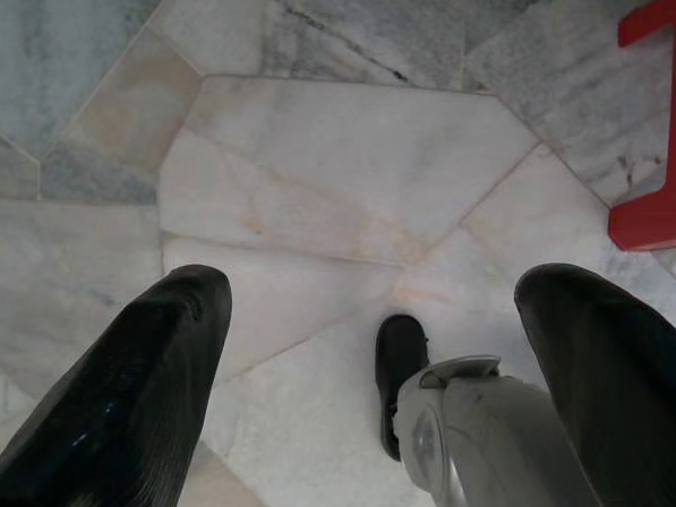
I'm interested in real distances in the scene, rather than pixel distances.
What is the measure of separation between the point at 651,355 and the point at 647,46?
2.482ft

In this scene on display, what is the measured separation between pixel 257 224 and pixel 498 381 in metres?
0.451

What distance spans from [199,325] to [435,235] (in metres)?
0.583

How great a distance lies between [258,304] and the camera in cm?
64.3

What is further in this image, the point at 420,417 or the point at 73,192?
the point at 73,192

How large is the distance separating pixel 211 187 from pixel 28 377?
1.229 ft

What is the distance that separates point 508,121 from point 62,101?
63.7 centimetres

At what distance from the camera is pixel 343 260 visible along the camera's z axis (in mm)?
642

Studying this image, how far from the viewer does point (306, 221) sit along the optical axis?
25.42 inches

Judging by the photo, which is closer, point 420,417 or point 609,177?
point 420,417

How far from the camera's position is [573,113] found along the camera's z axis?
63.7 cm

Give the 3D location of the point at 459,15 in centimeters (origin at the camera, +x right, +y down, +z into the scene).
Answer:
(17.2, -33.7, 64.5)

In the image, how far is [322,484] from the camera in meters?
0.631

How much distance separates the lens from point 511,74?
25.22 inches

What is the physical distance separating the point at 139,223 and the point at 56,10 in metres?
0.333

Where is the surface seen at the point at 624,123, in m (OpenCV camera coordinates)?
(0.404, -0.183, 0.635)

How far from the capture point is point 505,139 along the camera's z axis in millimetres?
639

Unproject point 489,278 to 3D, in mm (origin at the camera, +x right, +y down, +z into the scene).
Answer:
(212, 36, 635)

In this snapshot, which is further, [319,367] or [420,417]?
[319,367]

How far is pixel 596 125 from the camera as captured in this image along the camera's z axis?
63.6cm

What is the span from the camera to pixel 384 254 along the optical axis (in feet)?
2.099
